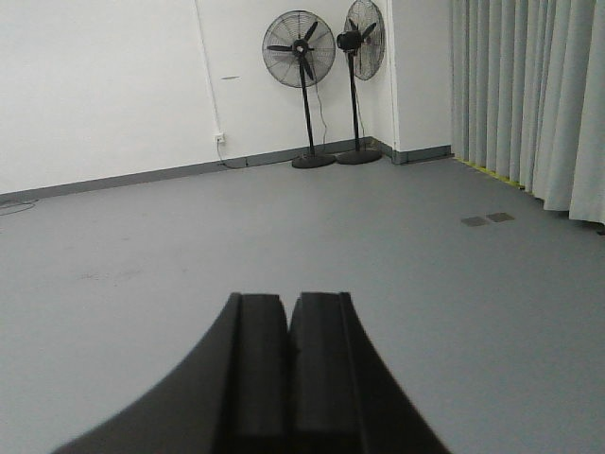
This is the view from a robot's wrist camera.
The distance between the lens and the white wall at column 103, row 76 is 392.8 cm.
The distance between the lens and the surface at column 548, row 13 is 225.3 cm.
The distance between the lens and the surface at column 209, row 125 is 414.3 cm.
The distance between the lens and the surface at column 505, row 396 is 128.8 cm.
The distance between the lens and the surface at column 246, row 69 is 401.6 cm.
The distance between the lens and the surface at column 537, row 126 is 248.2 cm.
